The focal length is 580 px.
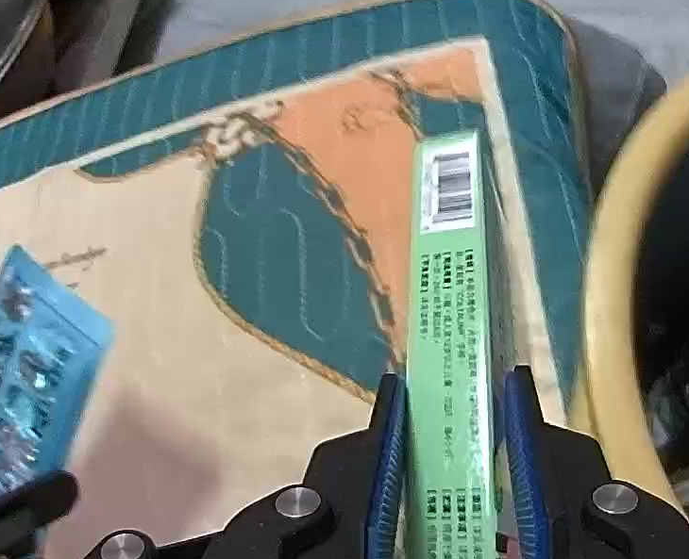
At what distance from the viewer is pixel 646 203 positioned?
6.78 inches

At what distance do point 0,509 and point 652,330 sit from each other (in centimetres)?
29.9

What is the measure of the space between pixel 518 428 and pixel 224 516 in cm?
15.2

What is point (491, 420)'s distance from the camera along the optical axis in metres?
0.099

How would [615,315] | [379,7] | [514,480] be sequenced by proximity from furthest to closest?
1. [379,7]
2. [615,315]
3. [514,480]

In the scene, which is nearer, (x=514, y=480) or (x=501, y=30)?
(x=514, y=480)

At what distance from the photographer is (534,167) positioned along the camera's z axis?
8.59 inches

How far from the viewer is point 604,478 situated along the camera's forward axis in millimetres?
82

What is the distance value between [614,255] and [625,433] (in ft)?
0.184

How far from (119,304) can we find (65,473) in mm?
118

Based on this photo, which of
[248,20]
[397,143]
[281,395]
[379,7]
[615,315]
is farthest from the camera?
[248,20]

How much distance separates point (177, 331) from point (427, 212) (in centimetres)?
14.9

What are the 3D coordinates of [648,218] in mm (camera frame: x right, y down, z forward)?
(101, -20, 174)

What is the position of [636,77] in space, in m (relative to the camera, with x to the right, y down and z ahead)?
(0.178, -0.126, 0.312)

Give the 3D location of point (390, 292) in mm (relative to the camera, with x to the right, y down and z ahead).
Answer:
(17, 5, 221)

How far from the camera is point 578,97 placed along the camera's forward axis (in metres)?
0.278

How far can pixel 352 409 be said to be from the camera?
20.8 centimetres

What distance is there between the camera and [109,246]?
0.926ft

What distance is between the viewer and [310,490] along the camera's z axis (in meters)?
0.083

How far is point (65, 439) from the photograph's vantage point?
0.163 meters

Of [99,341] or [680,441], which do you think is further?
[680,441]

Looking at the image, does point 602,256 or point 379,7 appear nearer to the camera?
point 602,256

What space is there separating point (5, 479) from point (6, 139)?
10.85 inches
